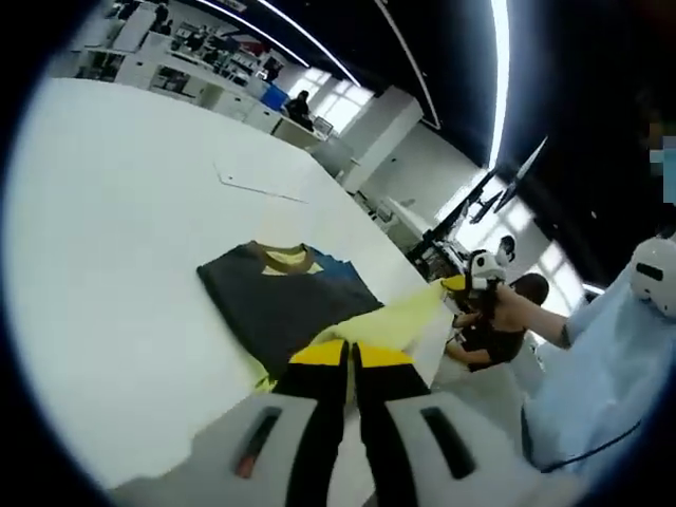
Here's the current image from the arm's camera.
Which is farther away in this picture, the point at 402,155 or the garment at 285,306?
the point at 402,155
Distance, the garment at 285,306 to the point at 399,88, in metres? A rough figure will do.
4.99 metres
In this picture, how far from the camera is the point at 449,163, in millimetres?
4504 millimetres
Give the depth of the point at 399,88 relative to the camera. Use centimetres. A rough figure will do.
371 centimetres
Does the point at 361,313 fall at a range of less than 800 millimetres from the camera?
yep
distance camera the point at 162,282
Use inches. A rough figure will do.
7 inches
